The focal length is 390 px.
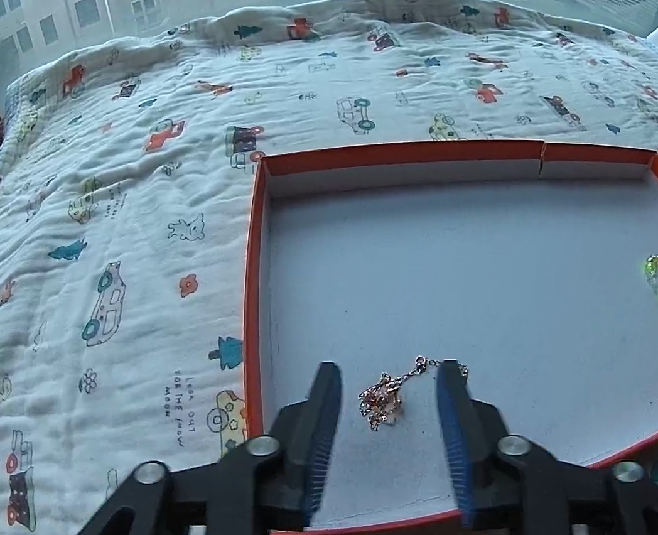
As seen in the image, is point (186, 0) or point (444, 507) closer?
point (444, 507)

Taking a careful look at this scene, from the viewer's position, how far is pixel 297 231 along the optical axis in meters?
0.221

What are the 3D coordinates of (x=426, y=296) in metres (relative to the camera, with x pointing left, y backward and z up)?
(-0.048, -0.189, -0.015)

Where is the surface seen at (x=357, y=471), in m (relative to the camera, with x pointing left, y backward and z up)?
(-0.009, -0.142, -0.083)

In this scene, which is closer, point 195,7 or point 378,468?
point 378,468

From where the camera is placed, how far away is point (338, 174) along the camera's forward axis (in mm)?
231

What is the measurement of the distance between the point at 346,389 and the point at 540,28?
0.570 m

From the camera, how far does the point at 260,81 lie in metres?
0.332

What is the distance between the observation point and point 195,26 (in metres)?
0.384

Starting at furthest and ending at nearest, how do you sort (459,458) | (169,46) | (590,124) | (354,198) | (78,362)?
(169,46) → (590,124) → (354,198) → (78,362) → (459,458)

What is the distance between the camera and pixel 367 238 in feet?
0.703

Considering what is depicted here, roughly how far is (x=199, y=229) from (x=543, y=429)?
21.9 centimetres

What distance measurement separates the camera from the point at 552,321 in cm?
17.4

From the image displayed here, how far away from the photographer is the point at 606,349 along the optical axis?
0.160 m

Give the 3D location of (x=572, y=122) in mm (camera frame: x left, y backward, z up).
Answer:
(-223, -292, 140)

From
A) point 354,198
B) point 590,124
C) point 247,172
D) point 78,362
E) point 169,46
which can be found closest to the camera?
point 78,362

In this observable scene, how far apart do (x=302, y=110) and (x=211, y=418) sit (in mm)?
243

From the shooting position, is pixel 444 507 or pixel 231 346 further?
pixel 231 346

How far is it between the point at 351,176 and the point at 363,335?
102 millimetres

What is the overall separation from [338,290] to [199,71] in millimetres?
302

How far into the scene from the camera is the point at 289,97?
0.313 m

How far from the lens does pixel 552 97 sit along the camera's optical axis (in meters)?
0.317

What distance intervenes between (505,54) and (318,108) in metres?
0.254
